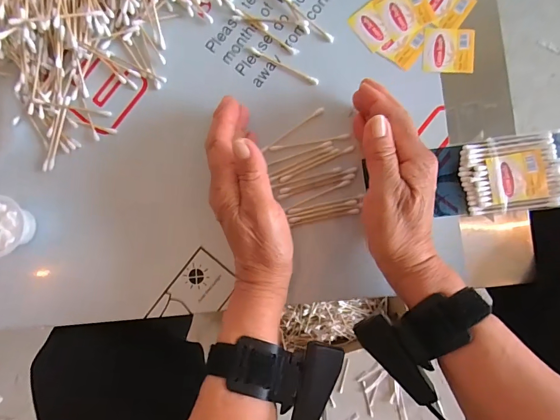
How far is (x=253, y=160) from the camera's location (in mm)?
262

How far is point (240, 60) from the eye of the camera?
35.0cm

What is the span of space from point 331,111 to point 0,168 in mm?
321

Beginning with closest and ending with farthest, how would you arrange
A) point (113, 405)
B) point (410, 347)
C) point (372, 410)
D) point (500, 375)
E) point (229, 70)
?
point (500, 375) → point (410, 347) → point (229, 70) → point (113, 405) → point (372, 410)

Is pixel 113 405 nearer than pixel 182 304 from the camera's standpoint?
No

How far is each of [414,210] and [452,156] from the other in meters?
0.111

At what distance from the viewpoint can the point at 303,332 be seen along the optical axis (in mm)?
729

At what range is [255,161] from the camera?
26.2cm

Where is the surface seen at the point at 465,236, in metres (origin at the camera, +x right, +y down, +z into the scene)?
(0.162, 0.023, 0.325)

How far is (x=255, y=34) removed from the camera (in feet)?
1.145

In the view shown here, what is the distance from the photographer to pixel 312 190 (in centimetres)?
33.6

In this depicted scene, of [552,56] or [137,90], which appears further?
[552,56]

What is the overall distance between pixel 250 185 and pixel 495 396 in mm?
200

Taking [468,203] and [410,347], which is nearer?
[410,347]

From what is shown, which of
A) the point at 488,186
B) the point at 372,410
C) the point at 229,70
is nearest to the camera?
the point at 488,186

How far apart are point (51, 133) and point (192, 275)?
0.190 m

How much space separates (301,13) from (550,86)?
2.274 ft

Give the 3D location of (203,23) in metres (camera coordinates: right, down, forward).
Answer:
(-0.073, -0.176, 0.353)

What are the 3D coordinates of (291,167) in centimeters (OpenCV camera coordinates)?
(1.1, -3.9, 33.9)

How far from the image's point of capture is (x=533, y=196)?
31.3cm

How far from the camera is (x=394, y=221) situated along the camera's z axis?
0.254 meters

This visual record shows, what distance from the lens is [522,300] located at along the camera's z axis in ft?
1.044

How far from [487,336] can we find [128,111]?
347mm
